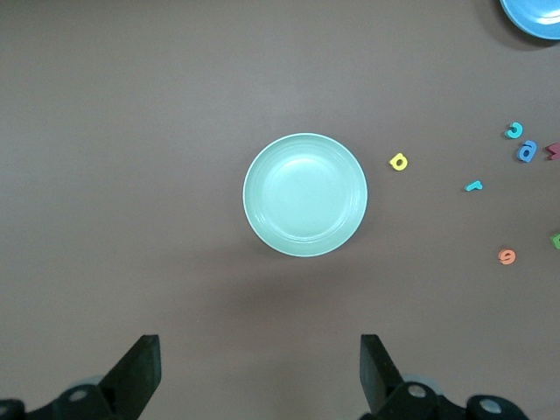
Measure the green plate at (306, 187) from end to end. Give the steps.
Real size ≈ 19.6 cm
Opposite edges: (243, 194), (367, 194)
Size in pixels = 367 − 243 = 124 px
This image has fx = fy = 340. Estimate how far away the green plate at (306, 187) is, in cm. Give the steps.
Depth = focal length × real size ÷ size in pixels = 340 × 19.6 ÷ 124 = 53.7 cm
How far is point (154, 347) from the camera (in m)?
0.144
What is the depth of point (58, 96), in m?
0.534
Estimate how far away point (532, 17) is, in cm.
52.2
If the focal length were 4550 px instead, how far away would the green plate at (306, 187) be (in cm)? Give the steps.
Depth = focal length × real size ÷ size in pixels = 4550 × 19.6 ÷ 124 = 719.2 cm
